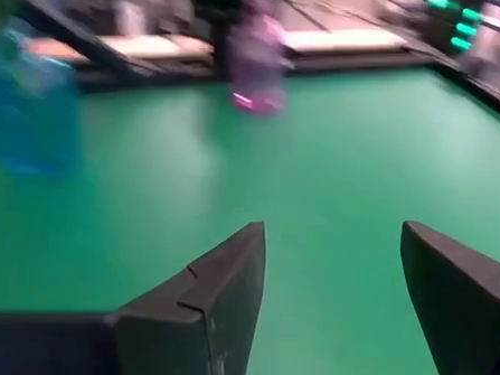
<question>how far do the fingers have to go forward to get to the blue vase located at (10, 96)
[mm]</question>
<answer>183 millimetres</answer>
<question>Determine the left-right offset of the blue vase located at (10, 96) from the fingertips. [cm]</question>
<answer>Left: 22.9 centimetres</answer>
